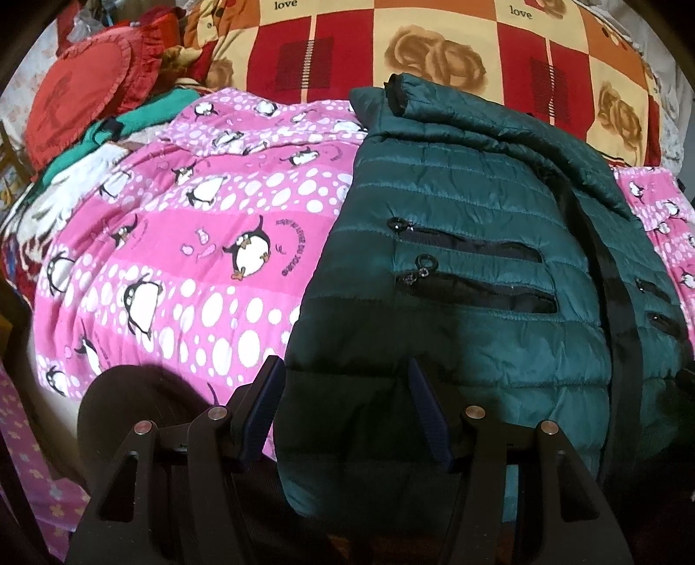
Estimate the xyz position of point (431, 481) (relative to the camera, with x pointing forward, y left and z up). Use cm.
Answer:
(9.6, -3.8, -8.7)

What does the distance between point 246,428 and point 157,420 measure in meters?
0.12

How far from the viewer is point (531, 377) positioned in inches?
4.40

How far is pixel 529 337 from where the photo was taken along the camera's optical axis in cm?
12.2

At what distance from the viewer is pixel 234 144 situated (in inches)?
11.90

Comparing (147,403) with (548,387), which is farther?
(147,403)

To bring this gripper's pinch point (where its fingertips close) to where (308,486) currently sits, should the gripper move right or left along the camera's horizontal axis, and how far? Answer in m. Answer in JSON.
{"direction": "left", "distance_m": 0.019}

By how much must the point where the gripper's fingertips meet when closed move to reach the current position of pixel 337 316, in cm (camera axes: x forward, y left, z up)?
(0.4, 0.5, 2.2)

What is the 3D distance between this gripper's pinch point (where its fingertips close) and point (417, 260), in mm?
69

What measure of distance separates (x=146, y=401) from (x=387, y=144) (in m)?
0.29

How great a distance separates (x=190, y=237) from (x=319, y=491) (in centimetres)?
21.9

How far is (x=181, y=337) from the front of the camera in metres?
0.17

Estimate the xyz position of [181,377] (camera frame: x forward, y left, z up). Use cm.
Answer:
(16.1, 12.1, -6.2)

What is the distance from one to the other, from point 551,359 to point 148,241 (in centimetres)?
33.2

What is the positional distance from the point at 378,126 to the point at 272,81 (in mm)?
351

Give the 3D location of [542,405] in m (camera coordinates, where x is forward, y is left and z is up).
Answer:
(0.104, -0.102, -0.060)

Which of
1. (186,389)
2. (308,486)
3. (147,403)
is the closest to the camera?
(308,486)

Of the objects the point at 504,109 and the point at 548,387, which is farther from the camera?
the point at 504,109

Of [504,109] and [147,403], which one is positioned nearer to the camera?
[147,403]

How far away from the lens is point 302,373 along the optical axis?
12.4 cm

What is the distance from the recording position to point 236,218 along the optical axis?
8.30 inches

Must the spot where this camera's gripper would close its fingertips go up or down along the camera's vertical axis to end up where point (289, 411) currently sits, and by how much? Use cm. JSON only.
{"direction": "down", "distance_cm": 2.3}

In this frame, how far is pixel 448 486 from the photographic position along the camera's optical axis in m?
0.09

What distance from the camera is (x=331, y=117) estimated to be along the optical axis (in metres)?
0.33

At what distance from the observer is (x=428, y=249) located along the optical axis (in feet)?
0.51

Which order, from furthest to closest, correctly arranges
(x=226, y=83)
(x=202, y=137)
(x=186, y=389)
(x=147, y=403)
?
(x=226, y=83) > (x=202, y=137) > (x=186, y=389) > (x=147, y=403)

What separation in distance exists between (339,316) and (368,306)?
1.5 centimetres
